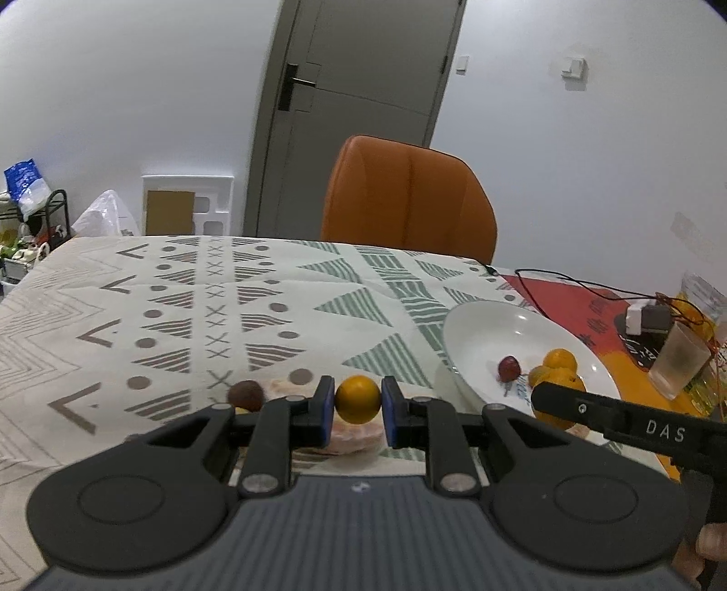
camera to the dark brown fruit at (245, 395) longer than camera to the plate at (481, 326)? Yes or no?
no
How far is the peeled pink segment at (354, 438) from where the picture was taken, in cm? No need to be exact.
20
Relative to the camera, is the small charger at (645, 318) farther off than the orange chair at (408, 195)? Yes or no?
no
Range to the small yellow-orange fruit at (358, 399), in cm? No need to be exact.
13
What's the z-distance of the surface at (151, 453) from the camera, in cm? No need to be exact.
6
